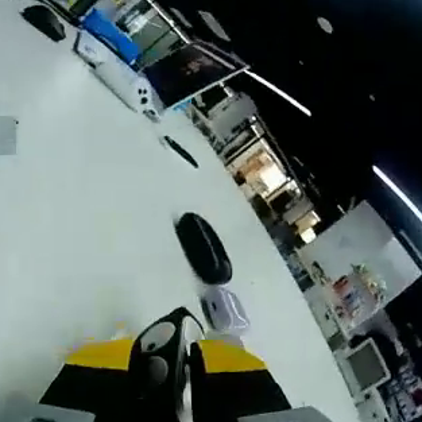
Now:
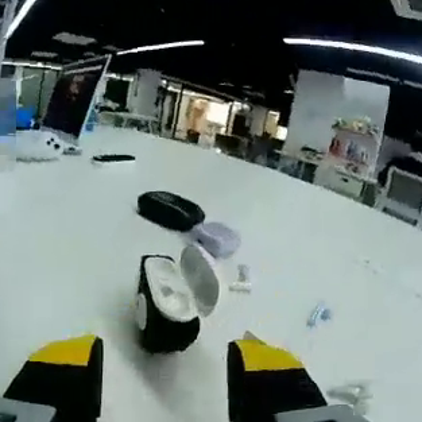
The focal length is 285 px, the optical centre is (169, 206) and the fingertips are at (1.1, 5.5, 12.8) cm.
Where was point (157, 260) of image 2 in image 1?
[190, 323]
